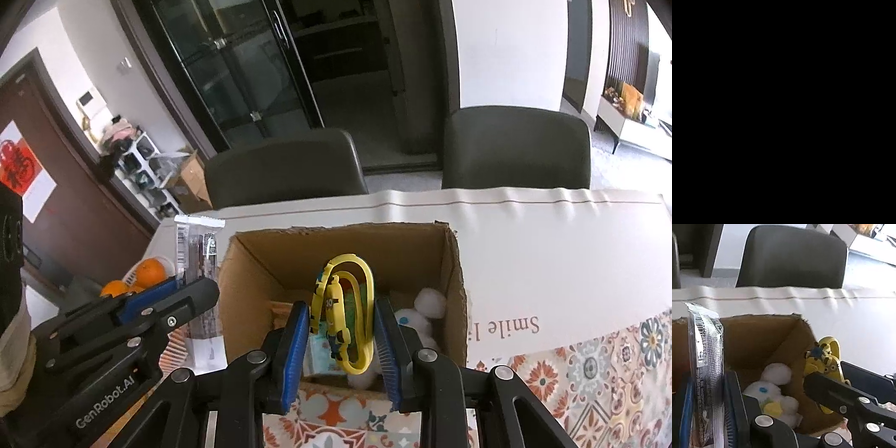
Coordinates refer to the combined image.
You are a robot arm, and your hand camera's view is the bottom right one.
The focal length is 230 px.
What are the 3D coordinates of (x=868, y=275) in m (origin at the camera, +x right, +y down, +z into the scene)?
(1.080, -0.690, 2.595)

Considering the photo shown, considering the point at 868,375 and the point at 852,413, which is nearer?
the point at 852,413

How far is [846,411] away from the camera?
0.123 m

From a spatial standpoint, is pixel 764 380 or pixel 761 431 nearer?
pixel 761 431

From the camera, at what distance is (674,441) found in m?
0.064

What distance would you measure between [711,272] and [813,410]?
1.373m

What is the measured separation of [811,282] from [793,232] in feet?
0.513

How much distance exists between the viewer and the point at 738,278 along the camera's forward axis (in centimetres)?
54.7

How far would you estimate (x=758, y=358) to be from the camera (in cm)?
35.5

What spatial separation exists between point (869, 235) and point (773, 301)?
2511mm

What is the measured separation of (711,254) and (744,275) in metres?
0.945

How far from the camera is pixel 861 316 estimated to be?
0.652 meters

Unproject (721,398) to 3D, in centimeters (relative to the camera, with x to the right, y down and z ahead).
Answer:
(-3.2, 3.4, 11.4)

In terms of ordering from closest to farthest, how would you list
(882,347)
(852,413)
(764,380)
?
(852,413) → (764,380) → (882,347)

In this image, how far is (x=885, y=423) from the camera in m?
0.101

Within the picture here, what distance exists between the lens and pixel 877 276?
271.1cm

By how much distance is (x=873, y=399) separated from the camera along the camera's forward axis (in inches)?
4.82
